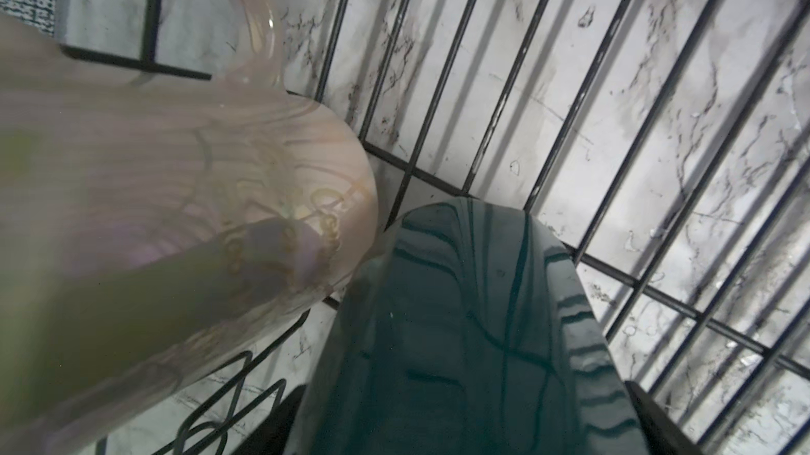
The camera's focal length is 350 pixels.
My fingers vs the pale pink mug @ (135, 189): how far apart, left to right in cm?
6.4 cm to the left
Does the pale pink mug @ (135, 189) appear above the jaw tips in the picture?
yes
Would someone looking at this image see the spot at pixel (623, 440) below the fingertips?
yes
